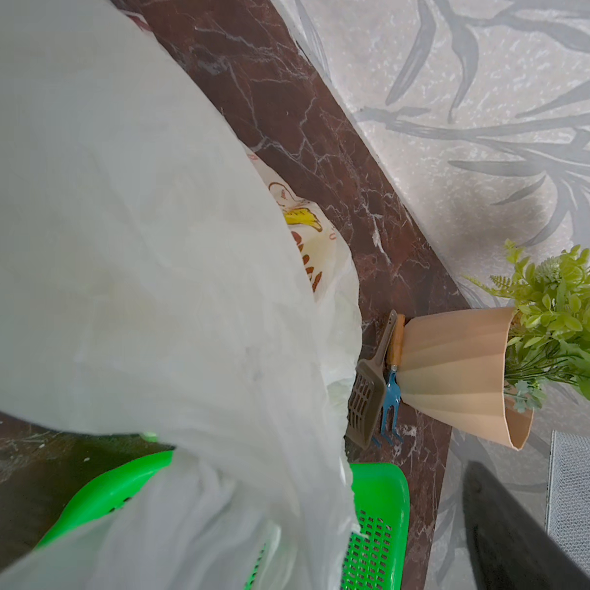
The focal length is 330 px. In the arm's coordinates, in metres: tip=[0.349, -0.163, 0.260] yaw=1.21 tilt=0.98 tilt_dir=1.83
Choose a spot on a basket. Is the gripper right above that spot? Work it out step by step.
Basket: pixel (372, 568)
Going straight down, the gripper lands at: (92, 373)
Offset right in the image: about 0.267 m
Offset up in the image: about -0.253 m
Image right, in the arm's axes = (cos(yaw), sin(yaw)) = (cos(1.21), sin(1.21)) = (0.353, 0.936)
Image up, in the arm's axes = (-sin(yaw), cos(yaw)) = (-0.936, 0.353)
Move = offset right * image right + offset up * image up = 0.267 * (0.353, 0.936) + (-0.253) * (-0.936, 0.353) = (0.331, 0.161) m
Target = tip + move = (0.349, -0.163) + (0.331, 0.161) = (0.680, -0.002) m
Length of the move = sqrt(0.331^2 + 0.161^2) = 0.368 m
Lined up (within 0.02 m)? 0.368 >= 0.02, so no
